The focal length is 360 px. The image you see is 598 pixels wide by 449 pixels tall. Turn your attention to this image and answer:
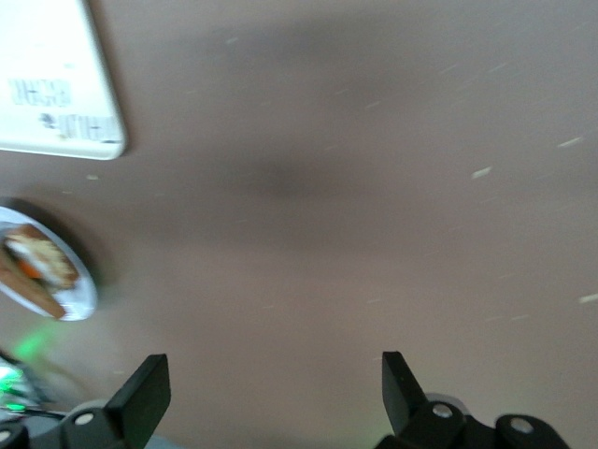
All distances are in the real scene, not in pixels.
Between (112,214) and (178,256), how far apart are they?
0.103 meters

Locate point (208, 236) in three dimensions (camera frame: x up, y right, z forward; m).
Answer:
(-0.013, -0.115, 0.449)

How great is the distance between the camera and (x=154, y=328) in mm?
596

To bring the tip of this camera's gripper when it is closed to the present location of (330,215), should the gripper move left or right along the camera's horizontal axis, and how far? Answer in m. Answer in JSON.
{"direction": "right", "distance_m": 0.042}

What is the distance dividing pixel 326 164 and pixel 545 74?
0.612 ft

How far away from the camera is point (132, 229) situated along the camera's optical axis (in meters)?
0.481

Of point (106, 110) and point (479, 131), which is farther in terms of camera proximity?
point (106, 110)

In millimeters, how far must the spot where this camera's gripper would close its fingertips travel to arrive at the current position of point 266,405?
534

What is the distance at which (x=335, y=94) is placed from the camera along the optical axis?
316 millimetres

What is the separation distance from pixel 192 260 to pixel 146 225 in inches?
2.91

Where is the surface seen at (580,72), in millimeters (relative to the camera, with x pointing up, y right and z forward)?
(111, 202, 259)

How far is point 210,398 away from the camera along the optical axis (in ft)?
2.213

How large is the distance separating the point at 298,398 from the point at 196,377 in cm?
19.1

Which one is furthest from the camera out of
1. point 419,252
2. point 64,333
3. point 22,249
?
point 64,333

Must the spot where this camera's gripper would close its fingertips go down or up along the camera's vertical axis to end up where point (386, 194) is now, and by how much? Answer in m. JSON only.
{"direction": "up", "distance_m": 0.091}

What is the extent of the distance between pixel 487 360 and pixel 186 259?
15.67 inches

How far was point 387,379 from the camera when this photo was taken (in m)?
0.141

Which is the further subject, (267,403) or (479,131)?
(267,403)

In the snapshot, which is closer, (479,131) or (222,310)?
(479,131)

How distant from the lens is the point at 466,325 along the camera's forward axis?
410 millimetres

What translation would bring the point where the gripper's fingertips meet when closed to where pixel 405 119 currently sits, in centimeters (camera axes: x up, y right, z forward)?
(15.1, 10.1, 14.6)

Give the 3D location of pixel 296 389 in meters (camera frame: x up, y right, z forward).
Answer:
(-0.262, -0.007, 0.578)

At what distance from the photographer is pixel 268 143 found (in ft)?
1.177

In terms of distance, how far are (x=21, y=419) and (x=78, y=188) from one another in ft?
2.507

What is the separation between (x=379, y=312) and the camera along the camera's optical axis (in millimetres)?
438

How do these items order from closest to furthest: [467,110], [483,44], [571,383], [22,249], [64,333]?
[483,44], [467,110], [571,383], [22,249], [64,333]

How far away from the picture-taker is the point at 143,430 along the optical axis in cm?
12.5
